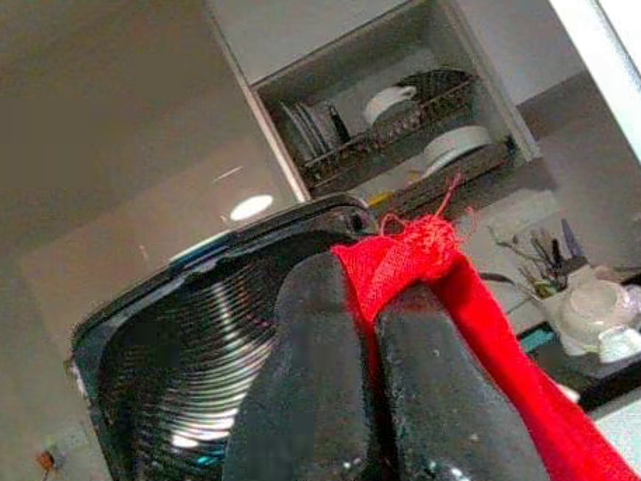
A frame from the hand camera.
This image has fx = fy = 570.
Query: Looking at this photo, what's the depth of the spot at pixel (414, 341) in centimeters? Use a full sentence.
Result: The distance from the camera to the spot at pixel (414, 341) is 6.9 cm.
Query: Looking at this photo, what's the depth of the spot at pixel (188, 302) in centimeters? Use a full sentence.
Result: The distance from the camera to the spot at pixel (188, 302) is 88.1 cm.
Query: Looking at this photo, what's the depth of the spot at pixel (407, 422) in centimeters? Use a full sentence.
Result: The distance from the camera to the spot at pixel (407, 422) is 6.1 cm.
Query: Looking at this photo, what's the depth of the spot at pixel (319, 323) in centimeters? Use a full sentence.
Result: The distance from the camera to the spot at pixel (319, 323) is 7.0 cm.
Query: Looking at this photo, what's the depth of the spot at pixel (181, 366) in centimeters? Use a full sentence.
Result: The distance from the camera to the spot at pixel (181, 366) is 87.0 cm.
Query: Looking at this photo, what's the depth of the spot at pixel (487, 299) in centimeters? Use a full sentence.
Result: The distance from the camera to the spot at pixel (487, 299) is 8.7 cm.
